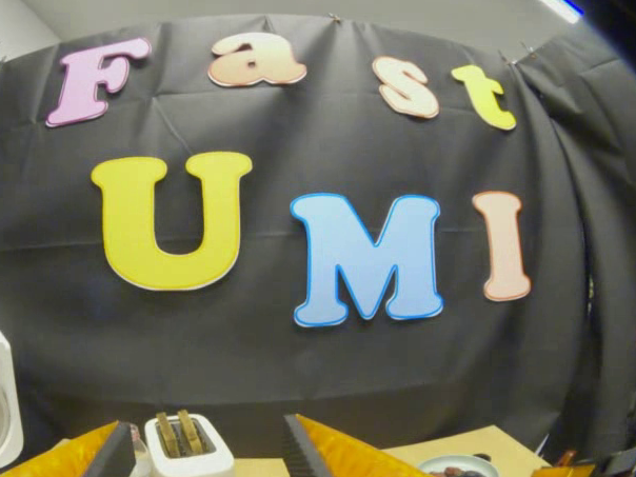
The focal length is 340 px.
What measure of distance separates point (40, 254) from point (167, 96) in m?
0.562

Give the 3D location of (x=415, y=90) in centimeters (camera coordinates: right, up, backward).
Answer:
(31.8, 48.2, -86.8)

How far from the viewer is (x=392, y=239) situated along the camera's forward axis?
0.783 meters

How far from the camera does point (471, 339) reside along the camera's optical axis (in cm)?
79.1

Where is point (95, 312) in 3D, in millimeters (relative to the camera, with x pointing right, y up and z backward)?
(-491, -183, -611)

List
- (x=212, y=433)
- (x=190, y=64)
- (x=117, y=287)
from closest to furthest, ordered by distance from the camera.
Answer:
(x=212, y=433) < (x=117, y=287) < (x=190, y=64)

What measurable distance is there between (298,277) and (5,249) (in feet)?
2.425

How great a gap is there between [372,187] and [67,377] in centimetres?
90.2

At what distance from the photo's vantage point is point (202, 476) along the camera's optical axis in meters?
0.389

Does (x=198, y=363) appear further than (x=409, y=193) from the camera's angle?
No

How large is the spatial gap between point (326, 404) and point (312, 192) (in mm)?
562

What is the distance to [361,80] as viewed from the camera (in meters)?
0.839

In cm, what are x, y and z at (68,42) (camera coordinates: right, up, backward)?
(-70.9, 79.8, -70.8)

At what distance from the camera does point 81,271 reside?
61.5 centimetres

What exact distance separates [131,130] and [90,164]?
14.3 cm

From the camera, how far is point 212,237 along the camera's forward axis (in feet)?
2.291

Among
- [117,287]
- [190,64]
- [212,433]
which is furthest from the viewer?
[190,64]

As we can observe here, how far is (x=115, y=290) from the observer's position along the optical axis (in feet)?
2.076

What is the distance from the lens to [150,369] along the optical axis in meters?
0.628

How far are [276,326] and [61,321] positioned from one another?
51.0cm

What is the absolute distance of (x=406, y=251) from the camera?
78.6 centimetres

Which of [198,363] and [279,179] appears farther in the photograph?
[279,179]
